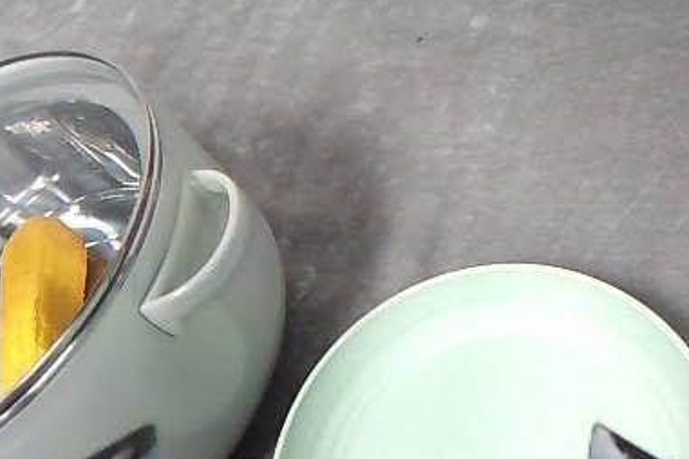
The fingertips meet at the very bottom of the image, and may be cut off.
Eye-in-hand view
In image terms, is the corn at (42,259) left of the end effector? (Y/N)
Y
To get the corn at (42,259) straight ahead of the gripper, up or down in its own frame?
Move down.
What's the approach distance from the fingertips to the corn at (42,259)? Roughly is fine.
Around 30 cm forward.
